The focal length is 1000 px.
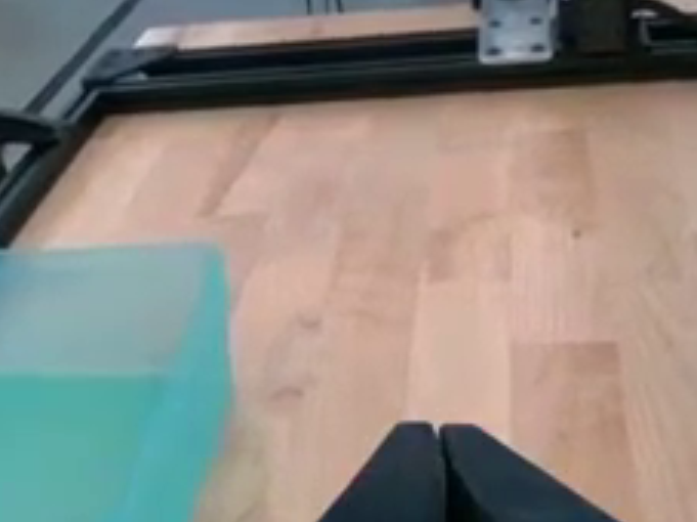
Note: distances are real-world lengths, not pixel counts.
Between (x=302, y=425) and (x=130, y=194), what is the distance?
25.3 cm

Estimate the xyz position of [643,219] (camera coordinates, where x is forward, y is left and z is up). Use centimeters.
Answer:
(52.9, -15.6, 2.2)

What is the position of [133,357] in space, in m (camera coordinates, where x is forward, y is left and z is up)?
(0.465, 0.101, -0.046)

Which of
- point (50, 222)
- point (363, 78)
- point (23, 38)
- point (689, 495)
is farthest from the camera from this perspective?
point (23, 38)

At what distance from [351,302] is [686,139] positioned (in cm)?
24.1

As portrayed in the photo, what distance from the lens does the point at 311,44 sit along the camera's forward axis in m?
0.76

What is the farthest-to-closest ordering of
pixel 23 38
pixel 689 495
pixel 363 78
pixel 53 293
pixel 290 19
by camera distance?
pixel 23 38
pixel 290 19
pixel 363 78
pixel 53 293
pixel 689 495

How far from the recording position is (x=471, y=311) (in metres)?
0.48

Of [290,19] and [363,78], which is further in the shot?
[290,19]

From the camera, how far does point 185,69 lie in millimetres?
758

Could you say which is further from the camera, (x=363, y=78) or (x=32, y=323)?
(x=363, y=78)

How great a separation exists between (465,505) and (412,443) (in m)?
0.02

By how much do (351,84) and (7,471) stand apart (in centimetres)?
37.9

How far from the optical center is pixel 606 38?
67.3cm

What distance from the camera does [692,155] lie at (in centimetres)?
58.1

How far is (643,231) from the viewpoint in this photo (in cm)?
52.0

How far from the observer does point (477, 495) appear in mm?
86

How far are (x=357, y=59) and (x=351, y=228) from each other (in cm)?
21.0

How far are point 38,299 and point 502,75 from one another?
1.193 ft

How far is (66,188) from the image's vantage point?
64.3 centimetres

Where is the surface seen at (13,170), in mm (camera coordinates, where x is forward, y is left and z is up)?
(642, 216, 58)

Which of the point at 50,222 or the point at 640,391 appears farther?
the point at 50,222

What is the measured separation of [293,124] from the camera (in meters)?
0.68
